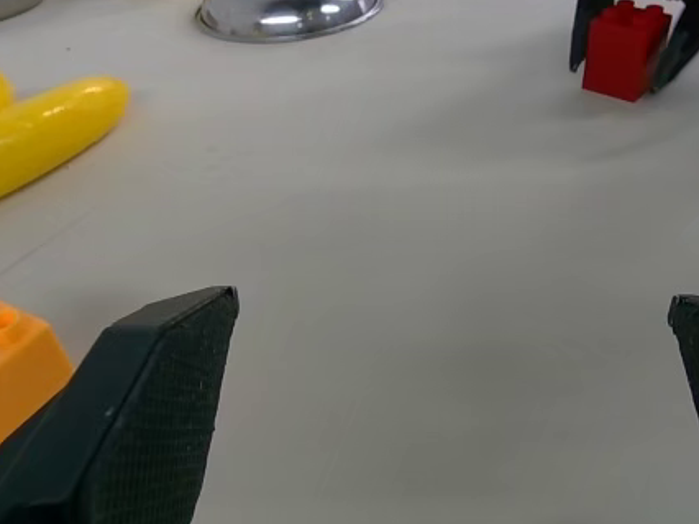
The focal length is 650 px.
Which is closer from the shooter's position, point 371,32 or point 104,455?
point 104,455

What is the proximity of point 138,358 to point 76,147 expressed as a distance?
0.300m

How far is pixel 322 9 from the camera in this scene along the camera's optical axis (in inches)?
18.08

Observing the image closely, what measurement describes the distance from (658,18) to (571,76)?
0.056 metres

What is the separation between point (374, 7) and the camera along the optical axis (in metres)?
0.482

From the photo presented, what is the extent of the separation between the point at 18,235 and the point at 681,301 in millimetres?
285

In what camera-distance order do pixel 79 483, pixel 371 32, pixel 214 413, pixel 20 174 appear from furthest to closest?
pixel 371 32, pixel 20 174, pixel 214 413, pixel 79 483

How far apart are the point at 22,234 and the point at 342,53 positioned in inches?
8.99

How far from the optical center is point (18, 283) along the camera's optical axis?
0.894 ft

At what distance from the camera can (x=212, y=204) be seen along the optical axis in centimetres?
30.2

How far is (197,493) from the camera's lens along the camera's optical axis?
3.33 inches

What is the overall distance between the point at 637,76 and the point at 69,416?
1.098 ft

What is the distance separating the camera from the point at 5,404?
7.57 inches

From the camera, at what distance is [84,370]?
71 mm

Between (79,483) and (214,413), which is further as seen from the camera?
(214,413)

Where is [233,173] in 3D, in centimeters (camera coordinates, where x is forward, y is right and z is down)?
(32.1, -5.5, -4.3)

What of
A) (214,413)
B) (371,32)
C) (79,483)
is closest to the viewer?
(79,483)

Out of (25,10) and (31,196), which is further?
(25,10)

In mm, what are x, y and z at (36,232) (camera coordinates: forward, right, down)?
(300, -138, -13)

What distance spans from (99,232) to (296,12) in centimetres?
24.3

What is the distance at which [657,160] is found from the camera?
0.284m

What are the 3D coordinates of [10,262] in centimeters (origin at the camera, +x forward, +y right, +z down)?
(28.6, -14.2, 0.0)

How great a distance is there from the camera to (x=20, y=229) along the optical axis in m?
0.305
